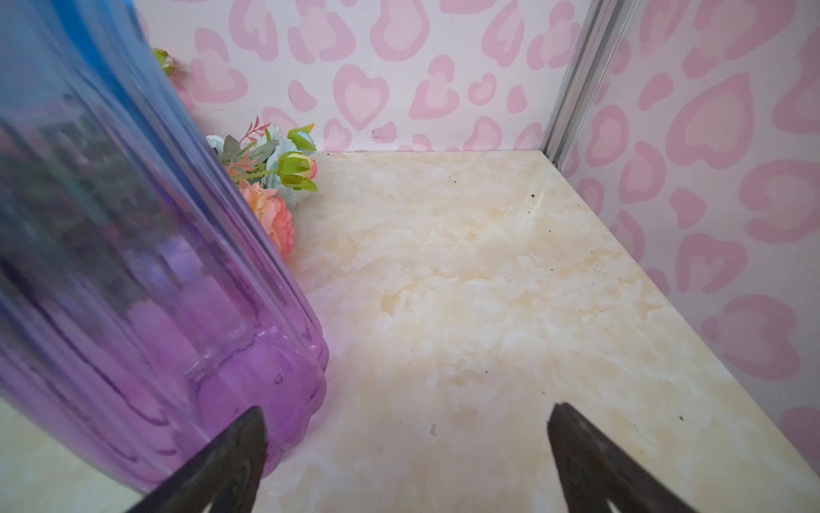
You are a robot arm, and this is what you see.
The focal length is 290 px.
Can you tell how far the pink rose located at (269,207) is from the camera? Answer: 209 millimetres
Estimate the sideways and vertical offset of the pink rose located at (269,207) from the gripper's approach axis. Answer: left: 98 millimetres, then up: 24 millimetres
